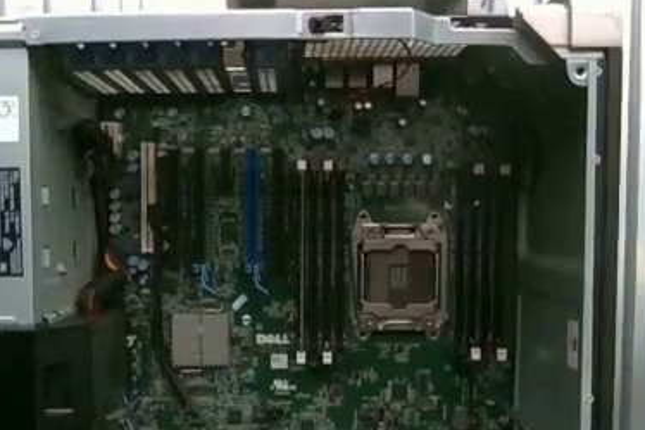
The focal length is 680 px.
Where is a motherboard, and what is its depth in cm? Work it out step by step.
Pixel: (314, 232)
Edge pixels: (123, 258), (514, 258)
Apparent size = 514 − 123 = 391 px
Actual size ≈ 30.7 cm
Distance from the camera = focal length × actual size / apparent size = 680 × 30.7 / 391 = 53.4 cm
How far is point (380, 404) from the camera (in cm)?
54.0
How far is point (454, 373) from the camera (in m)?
0.538
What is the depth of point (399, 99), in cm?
52.8
